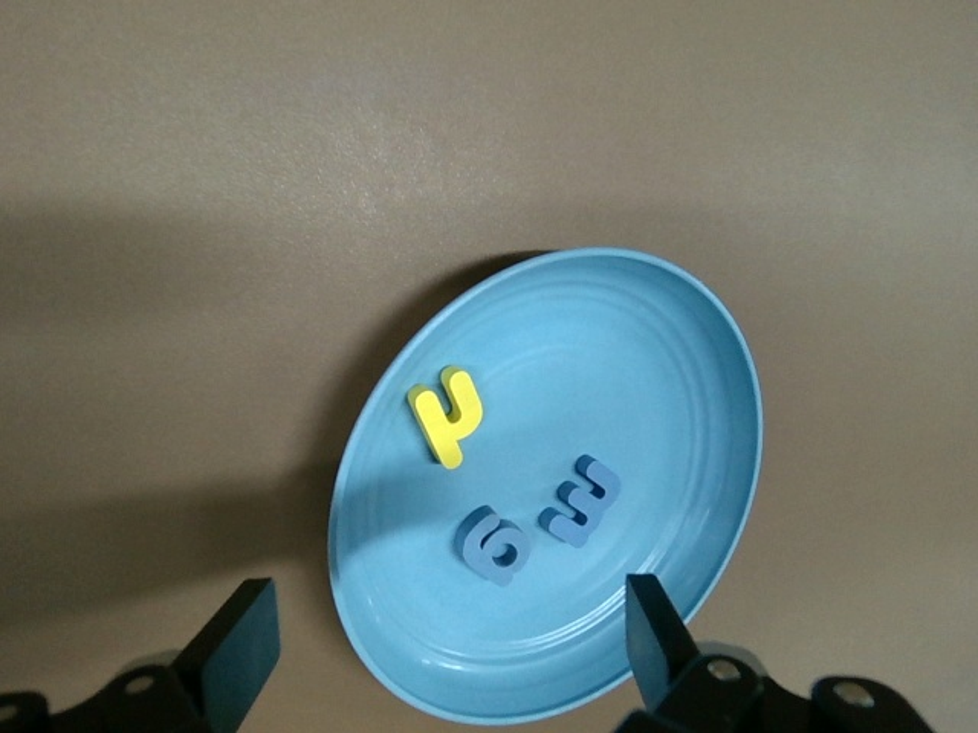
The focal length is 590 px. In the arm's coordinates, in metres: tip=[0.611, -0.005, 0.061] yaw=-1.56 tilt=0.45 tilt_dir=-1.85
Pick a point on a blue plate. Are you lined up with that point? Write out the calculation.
Blue plate: at (599, 351)
Going straight down, the gripper lands at: (391, 495)
Gap right in the image ~ 0.092 m
Gap up in the image ~ 0.044 m
Image right, in the arm's axes = (cos(yaw), sin(yaw)) = (cos(-1.56), sin(-1.56)) = (0.011, -1.000)
Image up, in the arm's axes = (-sin(yaw), cos(yaw)) = (1.000, 0.011)
Move = gap right * image right + gap up * image up = 0.092 * (0.011, -1.000) + 0.044 * (1.000, 0.011) = (0.045, -0.092) m
Target = tip + move = (0.611, -0.005) + (0.045, -0.092) = (0.656, -0.097) m
Distance to move = sqrt(0.045**2 + (-0.092)**2) = 0.102 m
Lined up (within 0.02 m)? 0.102 >= 0.02, so no
